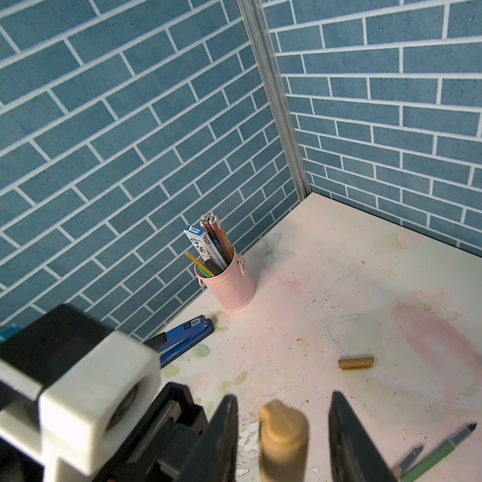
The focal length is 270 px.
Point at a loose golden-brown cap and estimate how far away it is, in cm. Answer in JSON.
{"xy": [356, 363], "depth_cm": 45.2}
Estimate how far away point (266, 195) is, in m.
0.772
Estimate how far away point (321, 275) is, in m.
0.601
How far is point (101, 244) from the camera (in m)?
0.545
